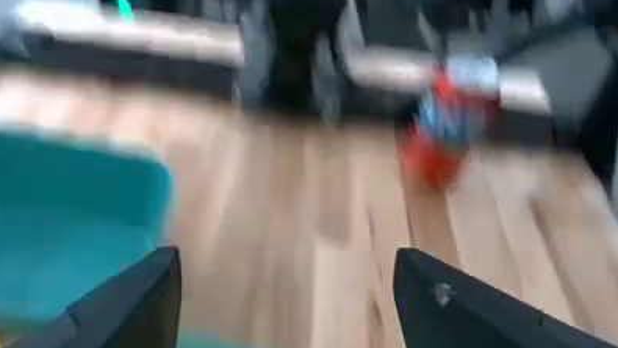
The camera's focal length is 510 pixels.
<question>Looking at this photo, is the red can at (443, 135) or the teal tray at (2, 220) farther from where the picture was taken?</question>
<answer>The red can is further.</answer>
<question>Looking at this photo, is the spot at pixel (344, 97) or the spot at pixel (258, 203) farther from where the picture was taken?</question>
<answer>The spot at pixel (344, 97) is further.</answer>
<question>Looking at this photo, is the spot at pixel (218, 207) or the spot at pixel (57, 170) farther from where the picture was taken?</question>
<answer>The spot at pixel (218, 207) is further.</answer>
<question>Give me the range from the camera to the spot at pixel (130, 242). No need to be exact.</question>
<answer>It's 0.41 m away.</answer>
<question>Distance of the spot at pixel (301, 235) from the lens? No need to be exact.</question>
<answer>Approximately 0.46 m.</answer>
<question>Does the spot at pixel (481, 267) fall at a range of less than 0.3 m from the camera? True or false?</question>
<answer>false</answer>
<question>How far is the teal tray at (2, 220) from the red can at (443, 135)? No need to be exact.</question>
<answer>~0.41 m</answer>
